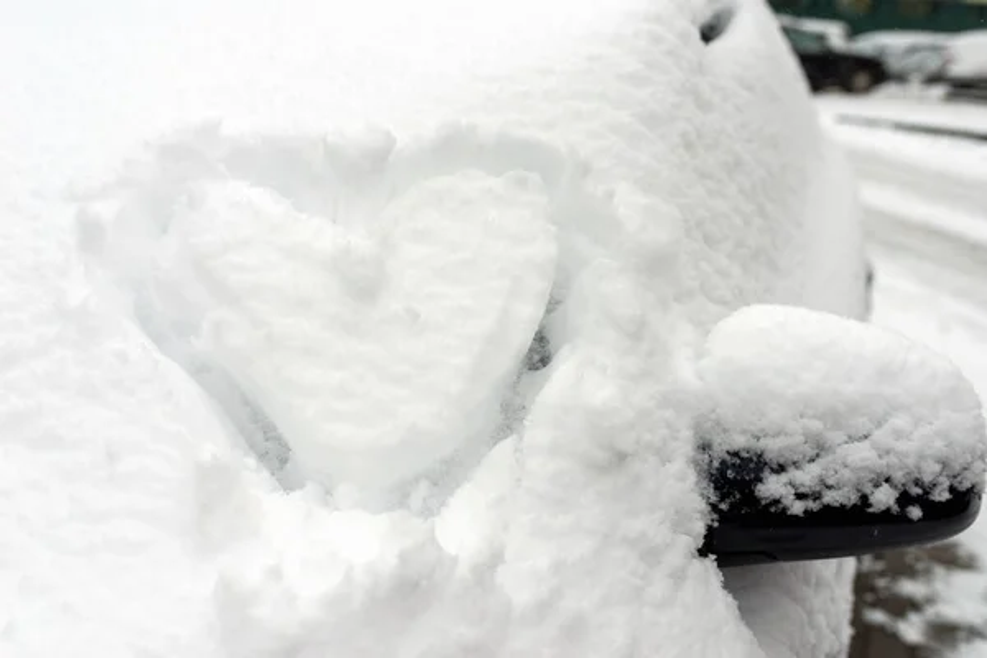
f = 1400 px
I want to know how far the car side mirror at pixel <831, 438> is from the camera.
The car side mirror at pixel <831, 438> sits about 1148 mm away.

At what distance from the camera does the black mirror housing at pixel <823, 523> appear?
Somewhere near 1138 mm.

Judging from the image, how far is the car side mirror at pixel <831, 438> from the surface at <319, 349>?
I get 423 mm.

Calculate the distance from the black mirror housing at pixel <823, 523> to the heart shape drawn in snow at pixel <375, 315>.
About 401 mm apart.

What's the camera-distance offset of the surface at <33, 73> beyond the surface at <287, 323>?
The gap is 240 mm.

